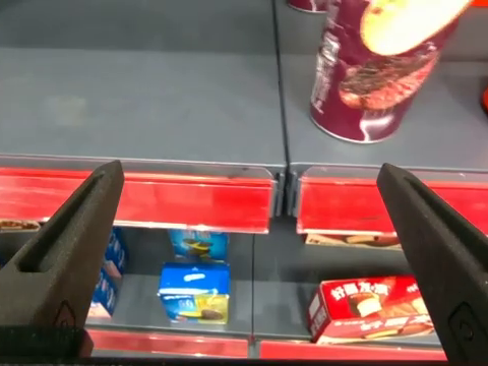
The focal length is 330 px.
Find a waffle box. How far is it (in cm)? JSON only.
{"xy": [365, 309], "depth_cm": 43.0}
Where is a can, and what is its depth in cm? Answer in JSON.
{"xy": [385, 36], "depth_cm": 16.8}
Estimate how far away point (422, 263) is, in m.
0.094
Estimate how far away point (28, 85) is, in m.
0.267
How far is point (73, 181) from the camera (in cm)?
21.9
